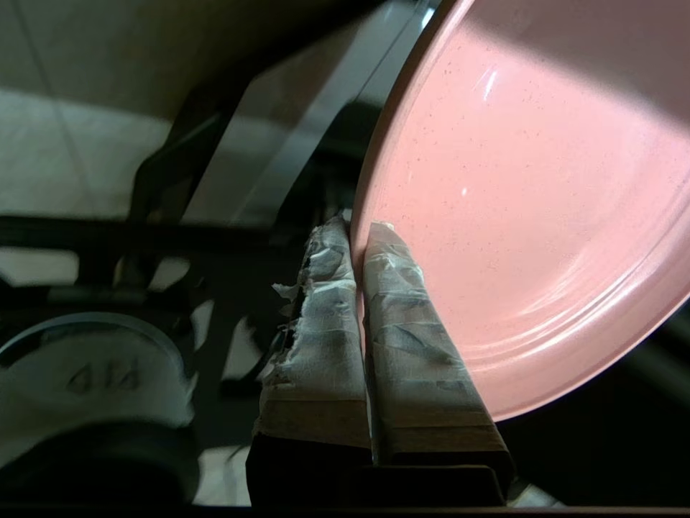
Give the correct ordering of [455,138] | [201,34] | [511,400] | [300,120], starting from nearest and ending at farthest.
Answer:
1. [455,138]
2. [511,400]
3. [300,120]
4. [201,34]

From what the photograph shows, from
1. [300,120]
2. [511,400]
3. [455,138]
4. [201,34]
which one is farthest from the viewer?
[201,34]

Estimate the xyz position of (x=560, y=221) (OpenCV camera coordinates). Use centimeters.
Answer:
(9.2, -1.6, 20.6)

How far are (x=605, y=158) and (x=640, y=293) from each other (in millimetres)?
70

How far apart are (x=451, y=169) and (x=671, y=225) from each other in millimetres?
127

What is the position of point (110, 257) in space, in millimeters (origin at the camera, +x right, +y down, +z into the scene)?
(-105, -1, 203)

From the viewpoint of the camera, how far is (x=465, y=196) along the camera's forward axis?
0.573ft

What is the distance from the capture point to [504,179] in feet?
0.591

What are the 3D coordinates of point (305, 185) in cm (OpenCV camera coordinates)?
(-4.4, -8.0, 50.8)

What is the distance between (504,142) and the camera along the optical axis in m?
0.171

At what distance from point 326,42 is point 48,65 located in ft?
1.153

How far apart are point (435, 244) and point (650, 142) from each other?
107mm

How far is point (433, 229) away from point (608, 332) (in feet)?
0.369

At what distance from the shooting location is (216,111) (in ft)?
1.443

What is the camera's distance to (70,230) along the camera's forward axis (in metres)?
0.195

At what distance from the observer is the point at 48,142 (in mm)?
570

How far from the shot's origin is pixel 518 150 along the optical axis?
0.579ft

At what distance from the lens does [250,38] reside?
0.617 metres

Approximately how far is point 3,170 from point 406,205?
2.007 ft

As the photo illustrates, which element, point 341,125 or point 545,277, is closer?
point 545,277

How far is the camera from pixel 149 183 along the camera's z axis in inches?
17.73

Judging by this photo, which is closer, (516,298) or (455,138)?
(455,138)

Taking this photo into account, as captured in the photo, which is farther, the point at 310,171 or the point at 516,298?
the point at 310,171
